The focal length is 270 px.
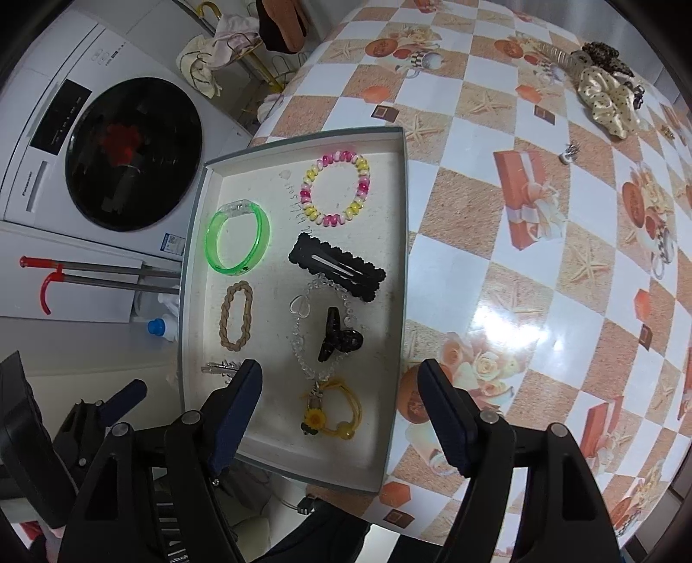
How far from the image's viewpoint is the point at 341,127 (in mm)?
230

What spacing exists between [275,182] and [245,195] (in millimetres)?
37

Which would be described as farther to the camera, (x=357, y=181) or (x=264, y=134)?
(x=264, y=134)

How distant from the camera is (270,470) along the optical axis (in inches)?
7.45

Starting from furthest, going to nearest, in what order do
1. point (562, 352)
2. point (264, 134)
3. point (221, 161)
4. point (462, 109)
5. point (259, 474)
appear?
point (259, 474) > point (264, 134) > point (221, 161) > point (462, 109) > point (562, 352)

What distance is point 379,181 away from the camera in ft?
0.688

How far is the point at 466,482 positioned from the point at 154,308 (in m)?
1.014

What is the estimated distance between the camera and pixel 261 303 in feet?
0.770

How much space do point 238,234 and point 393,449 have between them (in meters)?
0.247

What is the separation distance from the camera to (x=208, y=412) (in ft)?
0.252

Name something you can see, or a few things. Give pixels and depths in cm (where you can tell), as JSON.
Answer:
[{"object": "table", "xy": [497, 268], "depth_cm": 18.1}, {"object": "tray", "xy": [398, 303]}]

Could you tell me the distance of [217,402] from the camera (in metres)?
0.083

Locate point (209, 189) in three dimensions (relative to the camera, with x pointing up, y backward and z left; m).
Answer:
(0.117, -0.252, 0.142)

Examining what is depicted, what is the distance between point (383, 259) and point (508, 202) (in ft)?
0.394

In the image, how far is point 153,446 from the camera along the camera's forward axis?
62 mm

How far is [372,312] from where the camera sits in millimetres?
205

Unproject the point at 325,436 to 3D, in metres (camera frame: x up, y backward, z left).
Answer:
(-0.123, -0.210, 0.012)

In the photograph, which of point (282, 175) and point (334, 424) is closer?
point (334, 424)
